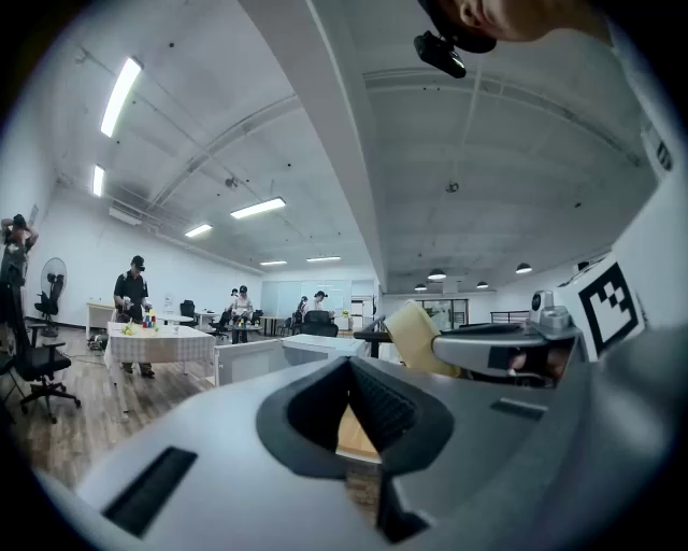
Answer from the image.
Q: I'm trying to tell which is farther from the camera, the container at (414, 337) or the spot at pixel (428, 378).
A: The container at (414, 337)
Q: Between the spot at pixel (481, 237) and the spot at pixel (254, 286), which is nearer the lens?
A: The spot at pixel (481, 237)
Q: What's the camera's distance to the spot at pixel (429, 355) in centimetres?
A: 16 centimetres
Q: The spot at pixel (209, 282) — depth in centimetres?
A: 449 centimetres
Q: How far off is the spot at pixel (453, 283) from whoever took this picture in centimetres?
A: 563 centimetres
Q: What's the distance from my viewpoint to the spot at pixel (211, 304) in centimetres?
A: 449 centimetres
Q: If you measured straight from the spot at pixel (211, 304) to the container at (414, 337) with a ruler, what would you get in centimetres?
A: 629 centimetres
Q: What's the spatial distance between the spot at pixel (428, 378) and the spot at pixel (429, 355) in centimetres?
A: 11 centimetres
